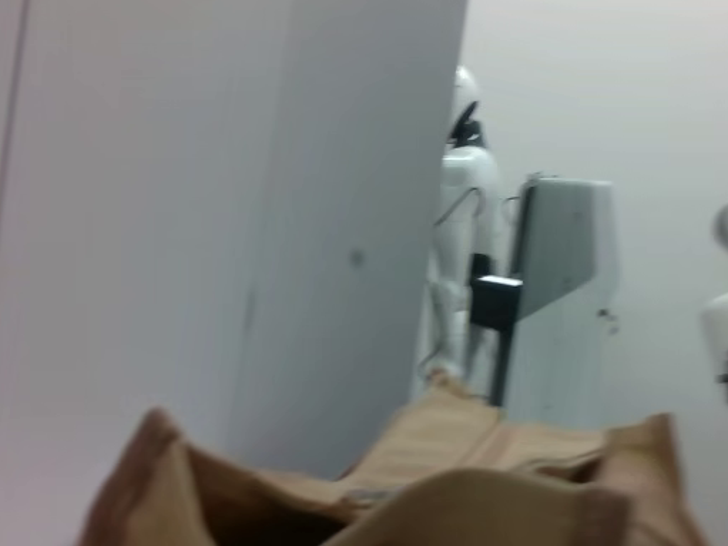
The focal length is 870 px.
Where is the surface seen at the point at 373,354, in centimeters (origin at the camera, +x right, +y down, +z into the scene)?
(1.4, 11.2, 119.0)

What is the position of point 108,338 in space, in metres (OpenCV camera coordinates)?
(-0.221, 0.057, 0.762)

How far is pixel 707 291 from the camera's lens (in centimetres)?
253.3

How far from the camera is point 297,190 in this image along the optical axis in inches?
38.78

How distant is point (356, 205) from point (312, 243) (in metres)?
0.10

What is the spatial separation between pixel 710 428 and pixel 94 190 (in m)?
2.27

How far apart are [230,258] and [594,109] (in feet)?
6.51

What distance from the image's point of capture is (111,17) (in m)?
0.71

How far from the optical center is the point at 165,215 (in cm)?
80.2

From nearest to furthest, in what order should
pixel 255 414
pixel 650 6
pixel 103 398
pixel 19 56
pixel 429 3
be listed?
pixel 19 56 → pixel 103 398 → pixel 255 414 → pixel 429 3 → pixel 650 6

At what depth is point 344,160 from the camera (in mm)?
1058

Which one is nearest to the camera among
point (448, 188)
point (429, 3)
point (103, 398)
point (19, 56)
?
point (19, 56)

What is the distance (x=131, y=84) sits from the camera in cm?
74.2

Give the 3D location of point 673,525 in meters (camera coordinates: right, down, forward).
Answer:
(0.119, 0.097, 0.332)

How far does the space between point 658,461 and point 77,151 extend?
51.3 cm

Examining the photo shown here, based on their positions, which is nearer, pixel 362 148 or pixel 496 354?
pixel 362 148

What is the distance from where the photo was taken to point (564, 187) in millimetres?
2123

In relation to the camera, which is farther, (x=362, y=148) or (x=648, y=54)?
(x=648, y=54)

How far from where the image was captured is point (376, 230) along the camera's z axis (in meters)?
1.15

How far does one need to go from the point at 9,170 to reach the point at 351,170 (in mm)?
497

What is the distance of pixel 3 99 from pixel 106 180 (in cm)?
11.7

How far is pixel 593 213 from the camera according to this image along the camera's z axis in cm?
210.3

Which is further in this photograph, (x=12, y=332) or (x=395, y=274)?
(x=395, y=274)
